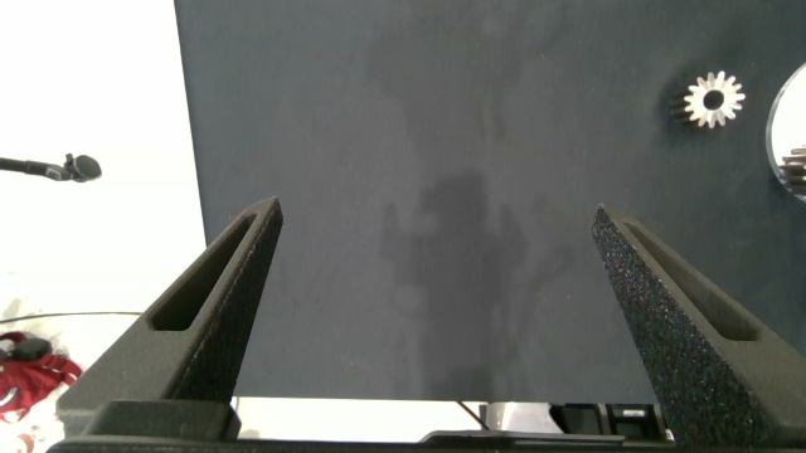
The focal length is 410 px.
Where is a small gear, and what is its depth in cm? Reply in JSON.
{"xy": [714, 98], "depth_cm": 32.1}
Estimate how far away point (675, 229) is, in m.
0.36
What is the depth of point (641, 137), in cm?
35.0
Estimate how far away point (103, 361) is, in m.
0.07
